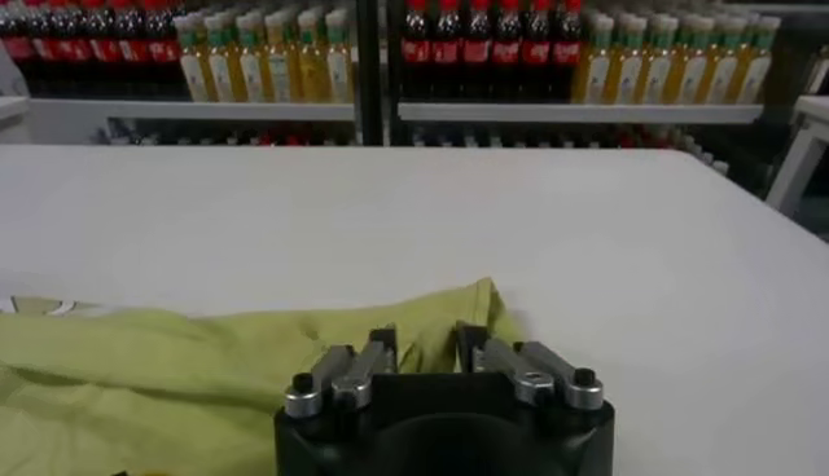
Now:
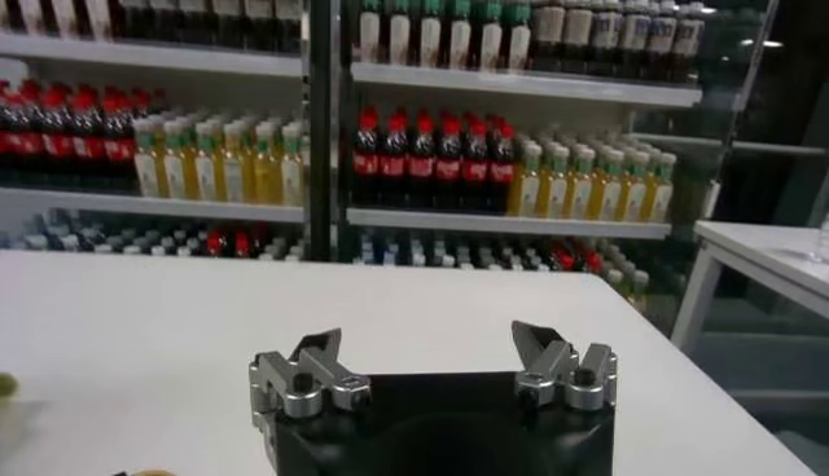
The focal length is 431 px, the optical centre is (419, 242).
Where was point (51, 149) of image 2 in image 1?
[99, 55]
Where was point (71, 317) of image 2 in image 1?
[147, 200]
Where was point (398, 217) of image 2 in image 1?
[452, 110]
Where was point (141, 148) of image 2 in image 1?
[185, 48]
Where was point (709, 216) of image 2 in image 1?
[815, 91]
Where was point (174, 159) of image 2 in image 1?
[219, 59]
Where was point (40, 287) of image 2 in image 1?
[114, 176]
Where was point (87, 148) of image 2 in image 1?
[133, 51]
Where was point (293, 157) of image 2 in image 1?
[339, 48]
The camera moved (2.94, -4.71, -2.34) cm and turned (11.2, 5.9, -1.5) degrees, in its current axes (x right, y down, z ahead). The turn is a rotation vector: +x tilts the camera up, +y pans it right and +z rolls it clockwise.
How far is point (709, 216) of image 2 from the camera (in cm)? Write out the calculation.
Match in image 1: (815, 91)
Lens distortion: small
Without the rotation = (815, 91) rotated by (-11.2, -5.9, 1.5) degrees = (728, 197)
Parallax in x = 728 - 709 = 19 px
Pixels from centre = 728 - 419 = 309 px
Depth = (focal length · move right - pixels from centre · move ahead) / parallax = (431 · 2.94 - 309 · (-2.34)) / 19 = (1267.14 - (-723.06)) / 19 = 1990.2 / 19 = 104.7 cm
